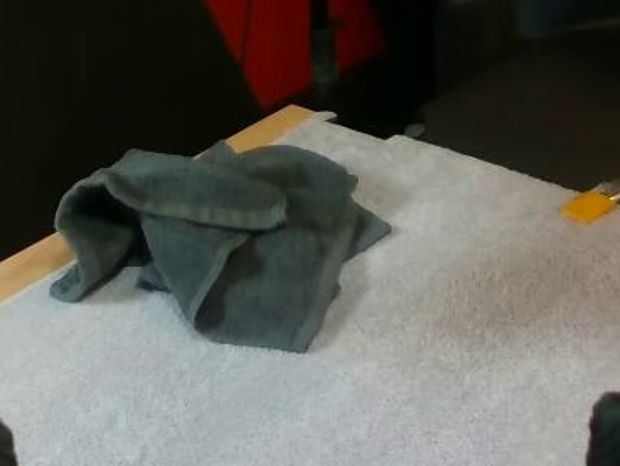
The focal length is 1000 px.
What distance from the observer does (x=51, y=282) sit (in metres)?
0.755

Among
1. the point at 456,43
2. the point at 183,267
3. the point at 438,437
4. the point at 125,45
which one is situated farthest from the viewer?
the point at 456,43

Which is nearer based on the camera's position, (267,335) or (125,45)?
(267,335)

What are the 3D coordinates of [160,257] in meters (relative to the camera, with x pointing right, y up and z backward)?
(-0.107, -0.018, -0.713)

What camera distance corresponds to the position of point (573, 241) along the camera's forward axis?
0.747m

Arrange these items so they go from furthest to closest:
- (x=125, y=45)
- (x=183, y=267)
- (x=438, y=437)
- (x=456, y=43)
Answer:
(x=456, y=43)
(x=125, y=45)
(x=183, y=267)
(x=438, y=437)

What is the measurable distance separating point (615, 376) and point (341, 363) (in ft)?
0.547

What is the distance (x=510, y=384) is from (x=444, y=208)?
21.3cm

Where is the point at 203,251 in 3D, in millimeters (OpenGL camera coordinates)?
(-76, -13, -710)

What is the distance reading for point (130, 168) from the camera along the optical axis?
0.761 meters

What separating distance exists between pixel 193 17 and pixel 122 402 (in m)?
0.983

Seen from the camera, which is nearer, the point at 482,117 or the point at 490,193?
the point at 490,193

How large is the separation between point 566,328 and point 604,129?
30.87 inches

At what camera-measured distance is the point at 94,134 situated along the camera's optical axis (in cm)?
143.6

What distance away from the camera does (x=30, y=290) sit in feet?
2.457

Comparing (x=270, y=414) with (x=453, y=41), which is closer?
(x=270, y=414)

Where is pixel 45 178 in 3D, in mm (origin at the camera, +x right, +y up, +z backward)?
(-373, 77, -1394)

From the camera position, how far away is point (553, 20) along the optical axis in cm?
48.8

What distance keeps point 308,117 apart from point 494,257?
0.292 metres

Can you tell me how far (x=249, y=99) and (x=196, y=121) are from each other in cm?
11.8

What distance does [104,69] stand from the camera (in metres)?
1.413

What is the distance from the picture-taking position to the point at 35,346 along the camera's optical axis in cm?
68.9

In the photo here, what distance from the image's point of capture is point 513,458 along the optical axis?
0.568 m
